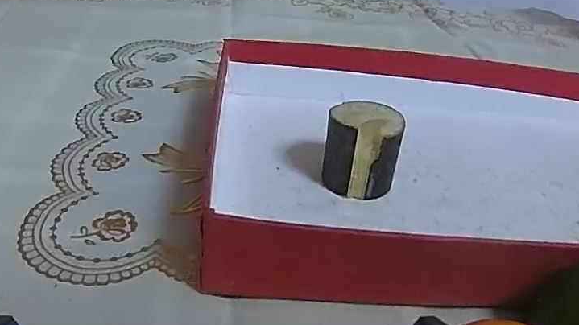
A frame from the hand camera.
(1) Bucketing x into two bins where bin 0 is the left half, which does the part of the red box located at [576, 125] fall in, column 1 or column 0?
Solution: column 1
(2) Sweeping your eyes across from the right edge, would the red box located at [576, 125] be seen after or before the midpoint?
Solution: before
